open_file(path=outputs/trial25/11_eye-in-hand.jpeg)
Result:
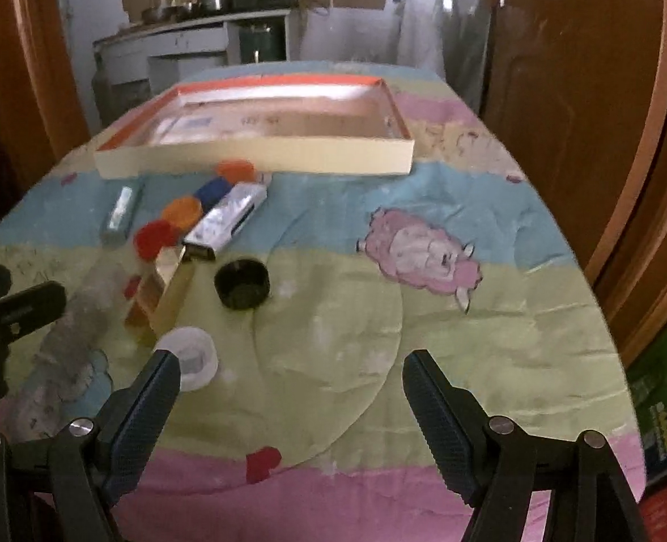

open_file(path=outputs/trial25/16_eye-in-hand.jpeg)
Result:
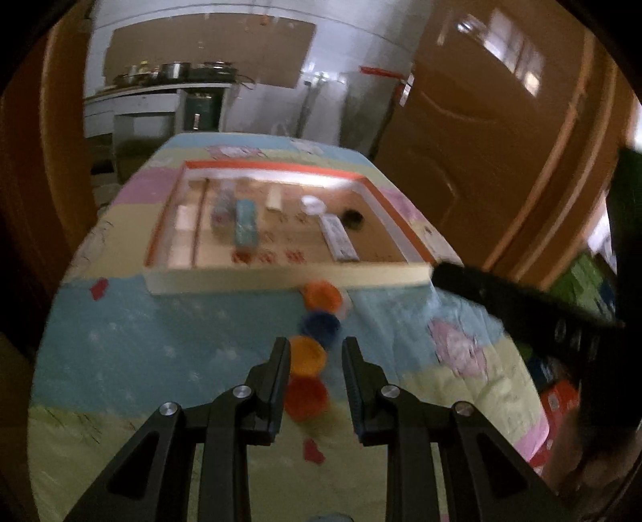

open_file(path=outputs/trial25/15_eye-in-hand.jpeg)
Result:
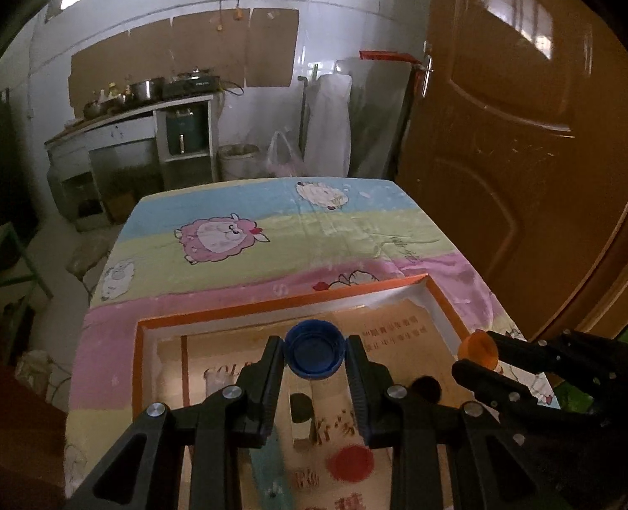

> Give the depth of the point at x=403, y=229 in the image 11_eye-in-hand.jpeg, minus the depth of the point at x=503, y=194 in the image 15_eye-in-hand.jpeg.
-27.5 cm
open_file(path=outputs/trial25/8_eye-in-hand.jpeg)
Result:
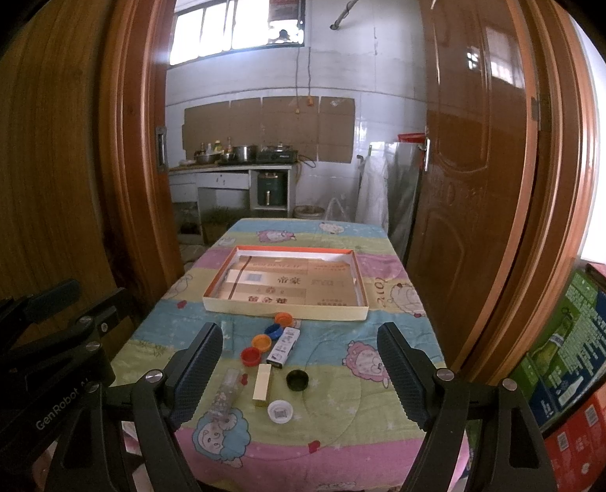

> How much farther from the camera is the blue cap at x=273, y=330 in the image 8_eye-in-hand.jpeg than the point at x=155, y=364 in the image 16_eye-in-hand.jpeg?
23.9 cm
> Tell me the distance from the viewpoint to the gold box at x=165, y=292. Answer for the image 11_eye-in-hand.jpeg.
~16.8 cm
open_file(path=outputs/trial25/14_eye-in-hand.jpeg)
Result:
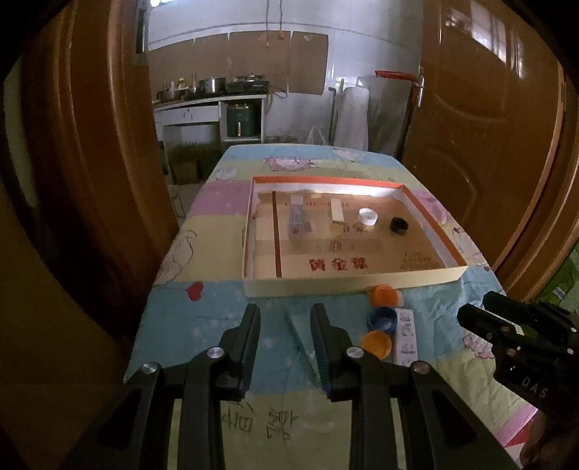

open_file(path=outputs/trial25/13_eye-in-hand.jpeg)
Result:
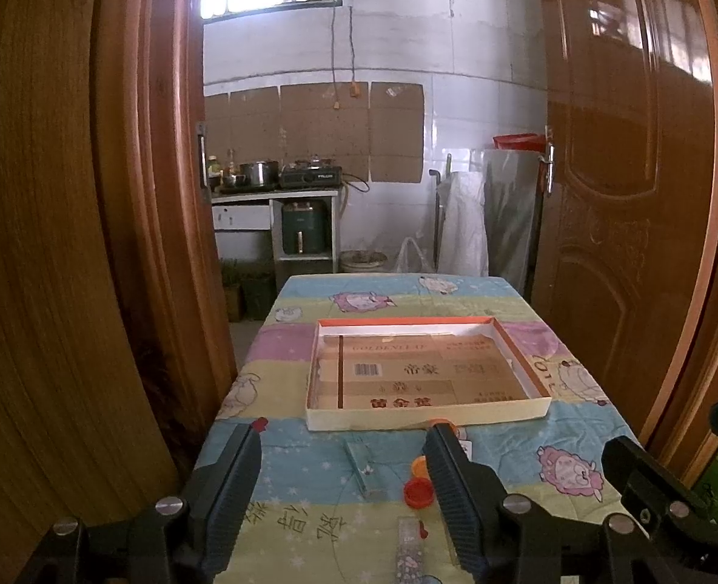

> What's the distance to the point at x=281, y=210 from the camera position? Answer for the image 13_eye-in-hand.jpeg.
~197.1 cm
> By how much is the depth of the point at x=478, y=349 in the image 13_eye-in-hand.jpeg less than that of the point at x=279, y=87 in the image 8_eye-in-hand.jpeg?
145.0 cm
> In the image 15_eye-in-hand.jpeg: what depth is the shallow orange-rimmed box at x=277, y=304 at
~22.4 cm
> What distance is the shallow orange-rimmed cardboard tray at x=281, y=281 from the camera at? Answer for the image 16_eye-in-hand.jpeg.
~20.7 cm
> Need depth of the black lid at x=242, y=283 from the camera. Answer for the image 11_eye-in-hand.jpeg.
~18.6 cm
